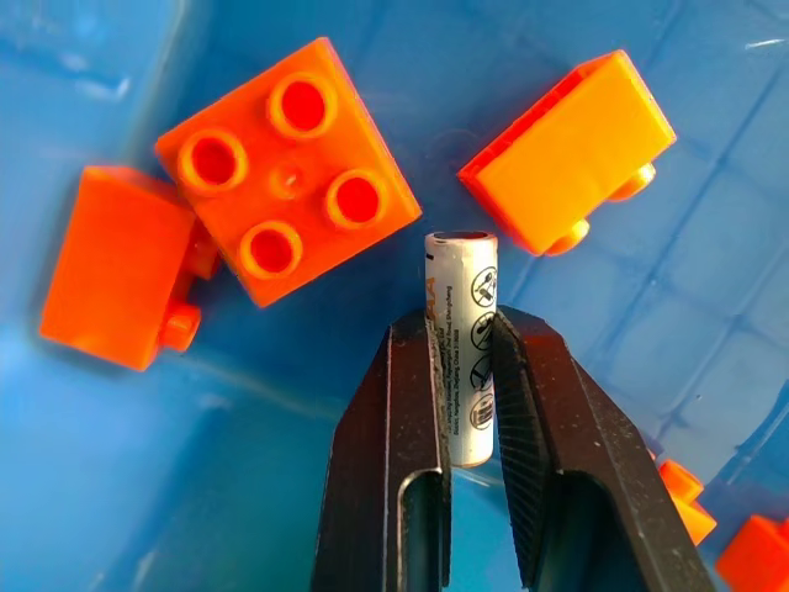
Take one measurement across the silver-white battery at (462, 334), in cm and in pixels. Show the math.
True span ~ 4.8 cm
Endpoints: (462, 233), (462, 466)
Apparent span = 466 - 233 = 233 px
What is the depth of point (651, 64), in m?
0.102
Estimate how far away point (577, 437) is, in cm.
6.2
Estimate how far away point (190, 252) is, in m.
0.090
